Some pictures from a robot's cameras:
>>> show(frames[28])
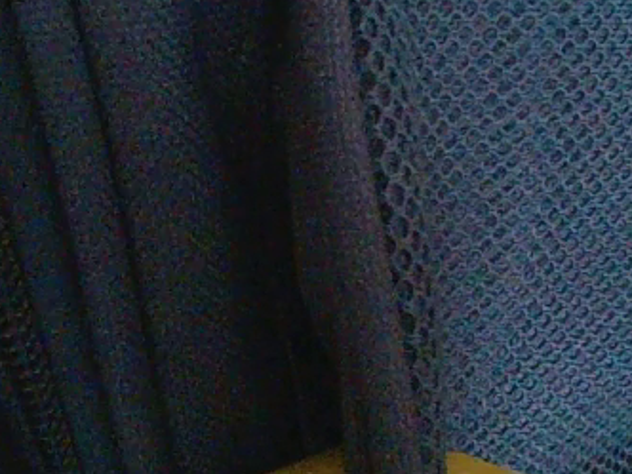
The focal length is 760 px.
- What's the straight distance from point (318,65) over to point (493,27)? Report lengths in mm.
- 25 mm
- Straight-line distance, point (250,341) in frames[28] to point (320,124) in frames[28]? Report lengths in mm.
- 31 mm
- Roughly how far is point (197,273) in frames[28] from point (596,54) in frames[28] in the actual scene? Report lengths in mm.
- 54 mm
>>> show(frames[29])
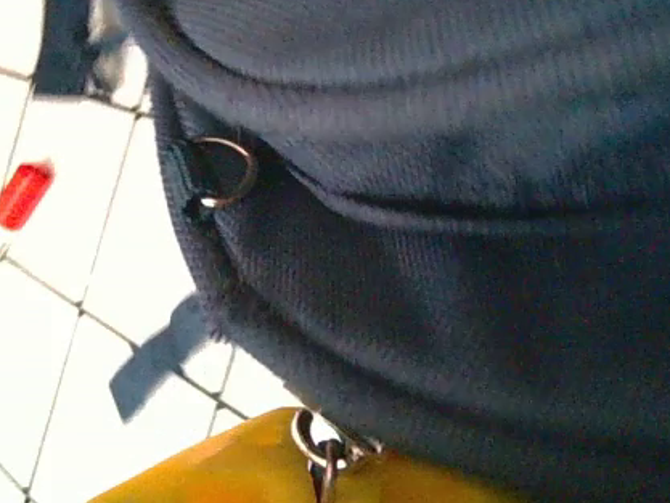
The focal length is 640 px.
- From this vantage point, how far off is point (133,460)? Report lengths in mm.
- 283 mm
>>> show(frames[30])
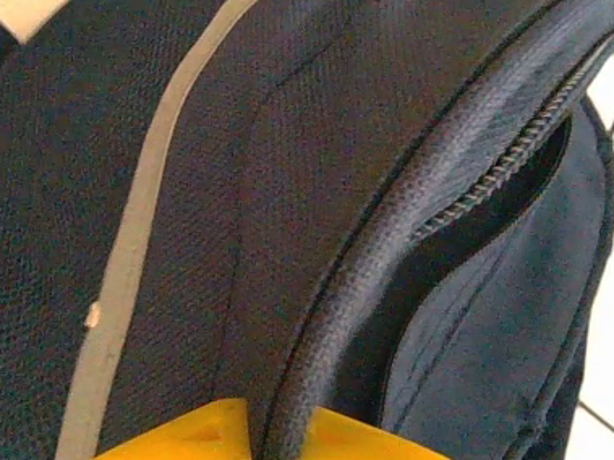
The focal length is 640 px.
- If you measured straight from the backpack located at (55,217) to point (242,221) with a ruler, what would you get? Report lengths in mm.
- 68 mm
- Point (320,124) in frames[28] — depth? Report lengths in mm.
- 70 mm
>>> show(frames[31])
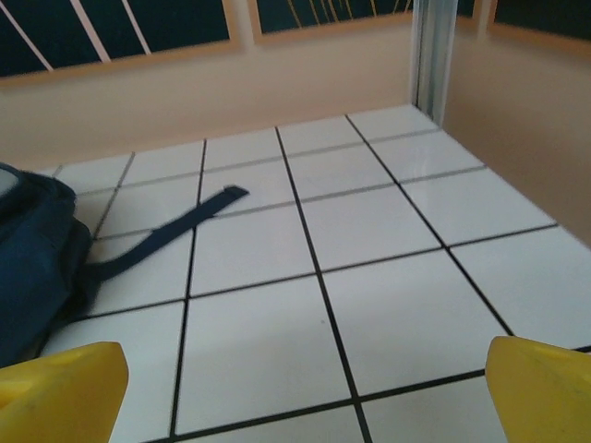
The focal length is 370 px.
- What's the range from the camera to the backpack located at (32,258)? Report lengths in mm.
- 226 mm
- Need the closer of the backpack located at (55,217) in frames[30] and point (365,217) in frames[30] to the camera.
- Point (365,217) in frames[30]
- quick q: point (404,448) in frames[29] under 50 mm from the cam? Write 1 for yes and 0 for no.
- 0
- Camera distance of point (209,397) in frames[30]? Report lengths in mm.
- 107 mm
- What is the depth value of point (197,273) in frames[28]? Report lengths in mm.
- 86 mm
